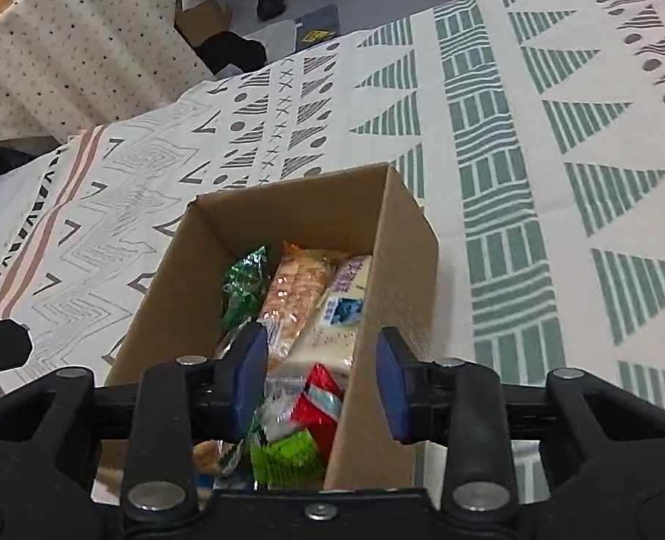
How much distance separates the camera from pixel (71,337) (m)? Approximately 0.509 m.
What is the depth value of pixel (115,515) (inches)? Approximately 2.2 in.
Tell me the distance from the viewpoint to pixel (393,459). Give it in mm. Approximately 255 mm.
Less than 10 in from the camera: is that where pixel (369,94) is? No.
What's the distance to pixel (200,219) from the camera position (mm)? Approximately 383 mm.
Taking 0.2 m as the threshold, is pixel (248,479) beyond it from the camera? Yes.
